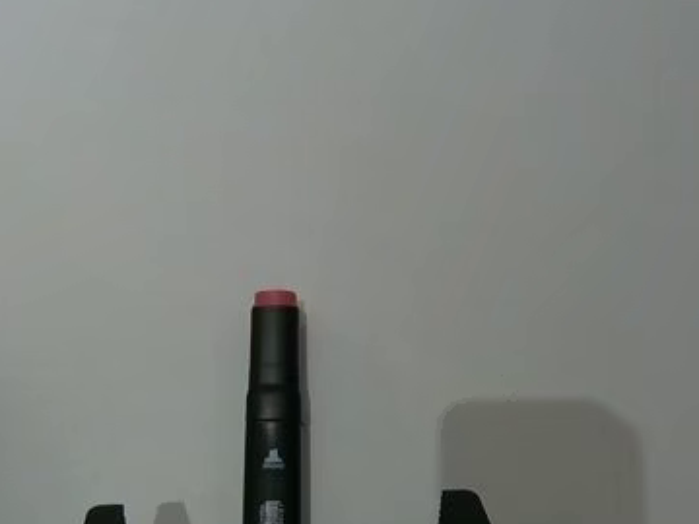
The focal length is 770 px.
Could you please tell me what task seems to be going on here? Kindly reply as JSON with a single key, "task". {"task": "picking up the marker from the pale surface"}
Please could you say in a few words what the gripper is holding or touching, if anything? Nothing, as far as can be seen
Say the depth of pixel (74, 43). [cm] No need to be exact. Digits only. 26
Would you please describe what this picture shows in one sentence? A dark marker-like object with a pinkish-red end lies on a plain pale grey surface, with the tips of two dark gripper fingers visible at the bottom edge.
